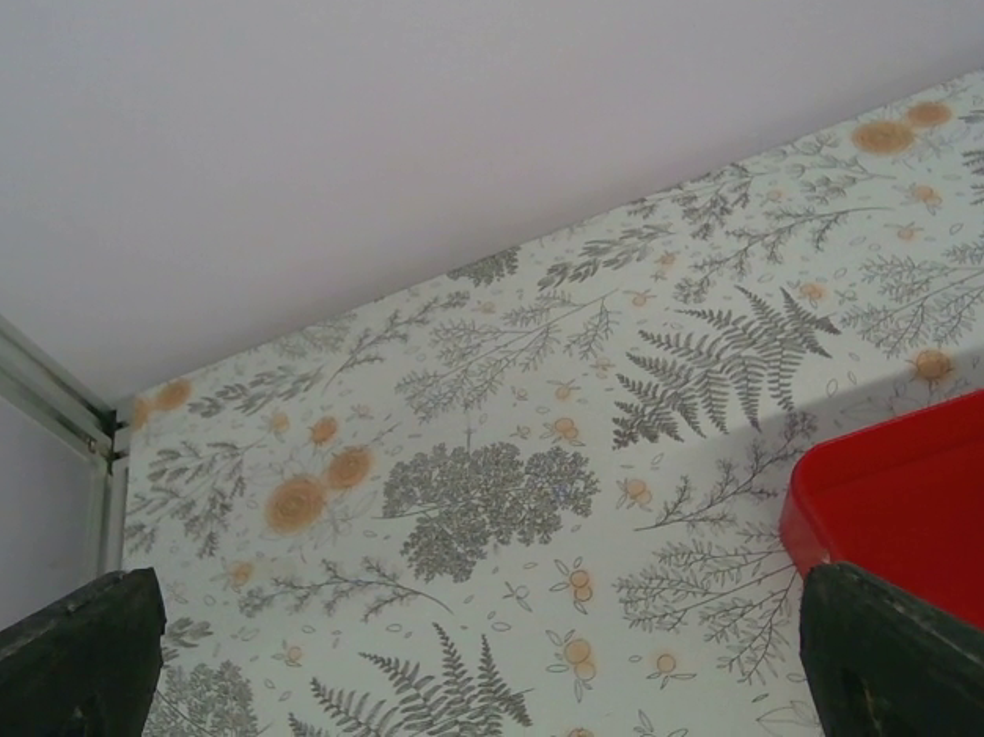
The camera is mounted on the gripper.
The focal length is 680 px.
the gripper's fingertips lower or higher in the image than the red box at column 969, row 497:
lower
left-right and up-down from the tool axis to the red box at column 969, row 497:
24 cm right, then 13 cm down
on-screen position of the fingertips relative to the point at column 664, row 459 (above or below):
below
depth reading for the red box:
33 cm
